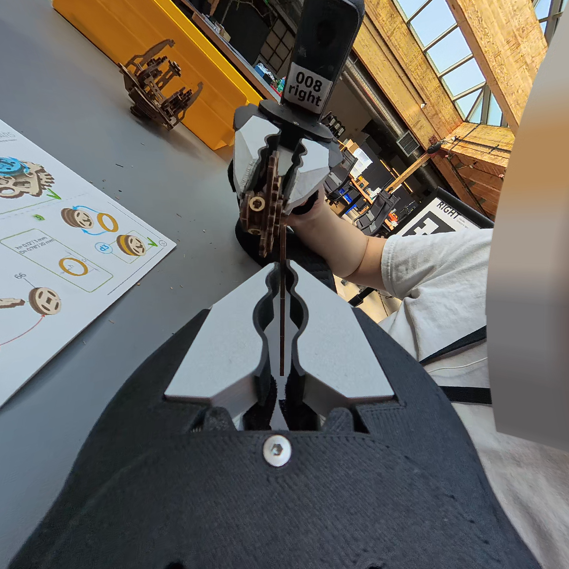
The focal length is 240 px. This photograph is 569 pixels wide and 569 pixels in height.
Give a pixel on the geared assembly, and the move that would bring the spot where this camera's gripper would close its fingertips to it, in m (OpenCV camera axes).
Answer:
(265, 212), offset (-0.010, -0.026, -0.019)

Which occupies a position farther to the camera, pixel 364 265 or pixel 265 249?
pixel 364 265

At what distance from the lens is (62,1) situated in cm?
32.6

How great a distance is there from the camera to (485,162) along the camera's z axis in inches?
192.54

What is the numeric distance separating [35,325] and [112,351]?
1.35 inches

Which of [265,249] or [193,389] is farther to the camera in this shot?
[265,249]

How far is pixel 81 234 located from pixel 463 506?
21.8 cm

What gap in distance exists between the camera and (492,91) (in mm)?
3444

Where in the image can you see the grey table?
(92, 108)

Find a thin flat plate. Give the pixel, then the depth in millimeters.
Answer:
(282, 308), 166 millimeters

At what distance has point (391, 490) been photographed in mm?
45

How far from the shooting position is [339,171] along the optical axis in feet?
12.345

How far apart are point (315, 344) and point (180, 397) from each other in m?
0.043

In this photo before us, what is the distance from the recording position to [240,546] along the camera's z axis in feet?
0.127

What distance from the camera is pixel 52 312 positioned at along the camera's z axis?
0.395 feet

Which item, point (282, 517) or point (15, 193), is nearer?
point (282, 517)

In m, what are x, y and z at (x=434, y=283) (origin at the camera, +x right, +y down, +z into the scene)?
(0.228, -0.001, 0.364)

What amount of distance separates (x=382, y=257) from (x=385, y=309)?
3.184 m

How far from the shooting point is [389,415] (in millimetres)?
60

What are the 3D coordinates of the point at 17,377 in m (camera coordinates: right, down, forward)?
(-0.110, 0.038, 0.098)
